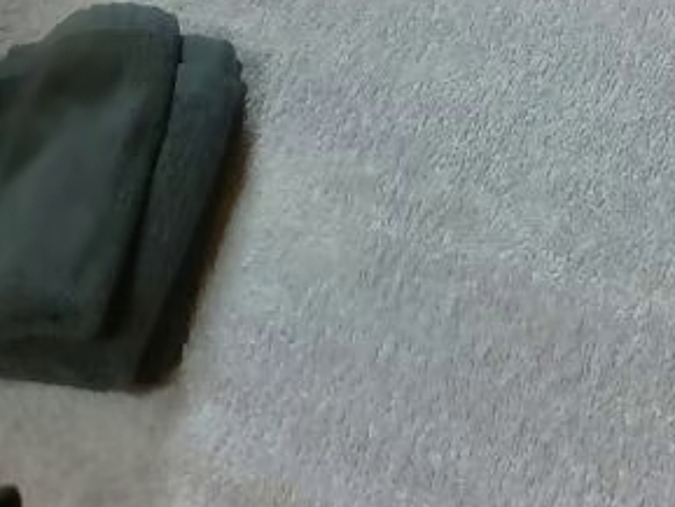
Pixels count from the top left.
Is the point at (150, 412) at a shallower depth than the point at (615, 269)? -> nope
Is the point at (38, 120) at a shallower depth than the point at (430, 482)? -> nope
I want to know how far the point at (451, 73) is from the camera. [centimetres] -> about 57.4 centimetres
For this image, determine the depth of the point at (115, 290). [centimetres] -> about 57.0 centimetres
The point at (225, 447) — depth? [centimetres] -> about 56.5 centimetres
